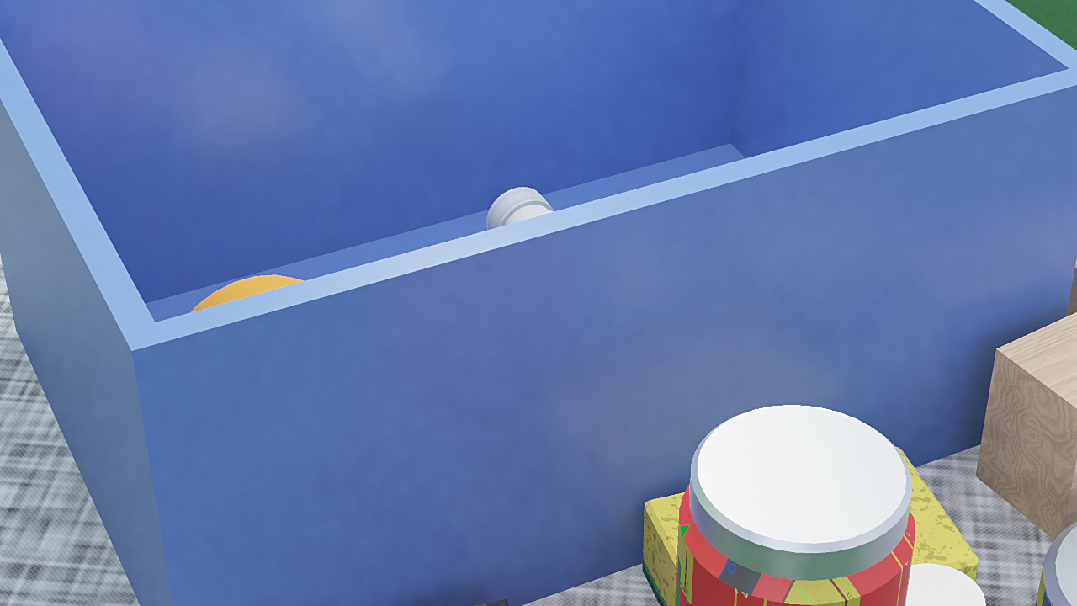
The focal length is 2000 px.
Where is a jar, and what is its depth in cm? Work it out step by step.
Location: (795, 513)
Endpoints: (680, 505), (909, 505)
Span in pixels = 909 − 680 = 229 px
True span ≈ 7.0 cm
Depth = focal length × true span / span in pixels = 2000 × 7.0 / 229 = 61.1 cm
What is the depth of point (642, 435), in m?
0.747
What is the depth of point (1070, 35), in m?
2.429
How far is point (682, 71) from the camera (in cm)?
98.9
